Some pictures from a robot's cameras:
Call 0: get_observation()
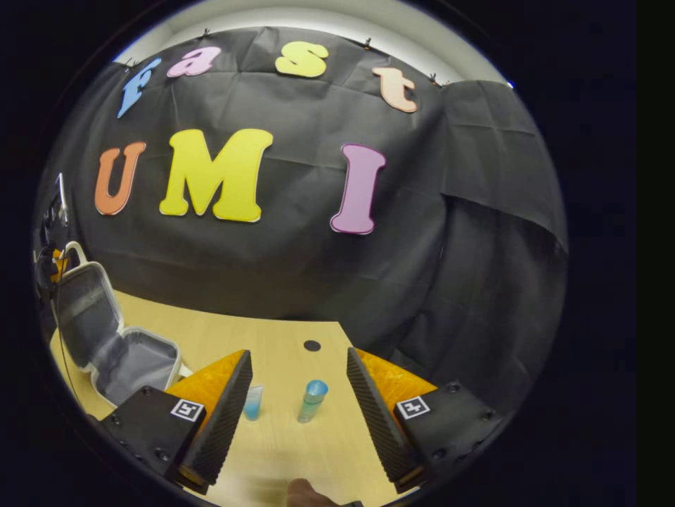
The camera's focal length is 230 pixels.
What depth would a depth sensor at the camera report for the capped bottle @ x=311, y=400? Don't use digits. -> thirty-two centimetres
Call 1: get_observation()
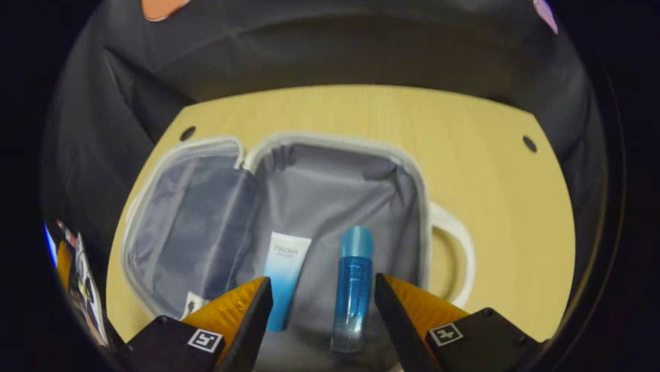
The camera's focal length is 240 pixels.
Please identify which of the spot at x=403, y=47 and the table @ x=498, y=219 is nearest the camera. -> the table @ x=498, y=219
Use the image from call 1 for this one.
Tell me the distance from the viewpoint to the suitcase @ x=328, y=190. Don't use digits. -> thirty-one centimetres
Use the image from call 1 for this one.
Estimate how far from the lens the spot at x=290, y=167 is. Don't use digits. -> thirty-three centimetres
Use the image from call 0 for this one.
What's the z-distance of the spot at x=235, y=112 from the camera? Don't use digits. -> fifty-four centimetres
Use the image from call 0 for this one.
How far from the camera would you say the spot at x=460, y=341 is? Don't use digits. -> seventy-eight centimetres
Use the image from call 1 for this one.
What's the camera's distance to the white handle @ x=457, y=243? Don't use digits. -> twenty-nine centimetres
